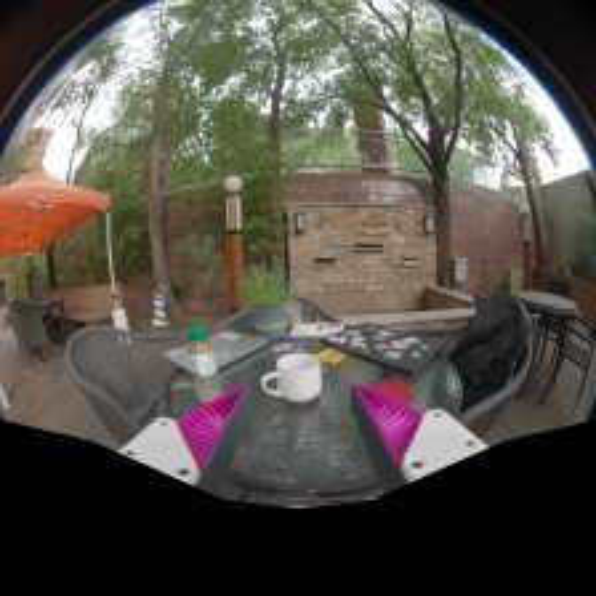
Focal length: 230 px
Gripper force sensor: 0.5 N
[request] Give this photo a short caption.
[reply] Gripper over an outdoor patio table
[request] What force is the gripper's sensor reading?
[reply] 0.5 N
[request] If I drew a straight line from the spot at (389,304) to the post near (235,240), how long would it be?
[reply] Close to 2.9 meters.
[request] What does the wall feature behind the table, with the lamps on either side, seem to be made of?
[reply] Stone
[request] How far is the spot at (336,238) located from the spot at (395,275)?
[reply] approx 1.3 meters
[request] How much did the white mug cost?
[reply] The photo can't tell me that.
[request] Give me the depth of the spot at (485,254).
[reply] About 3.9 meters.
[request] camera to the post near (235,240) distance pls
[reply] I'd say 2.6 meters.
